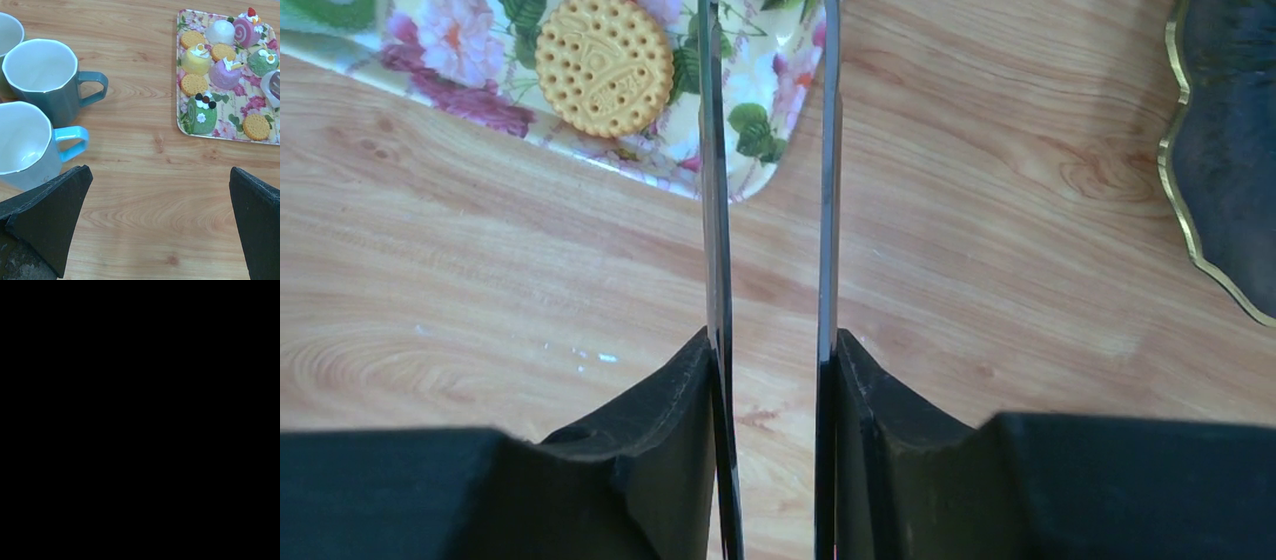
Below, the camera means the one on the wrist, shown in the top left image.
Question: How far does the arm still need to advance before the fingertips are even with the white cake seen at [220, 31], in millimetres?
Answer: 398

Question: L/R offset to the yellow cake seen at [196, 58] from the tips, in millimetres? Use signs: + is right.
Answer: 67

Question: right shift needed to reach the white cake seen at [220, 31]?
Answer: yes

